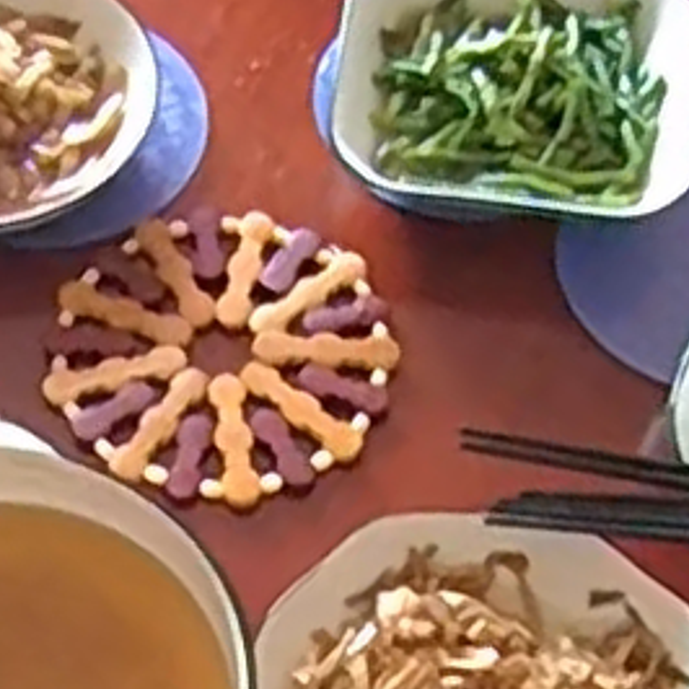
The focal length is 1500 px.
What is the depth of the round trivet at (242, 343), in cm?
70.7
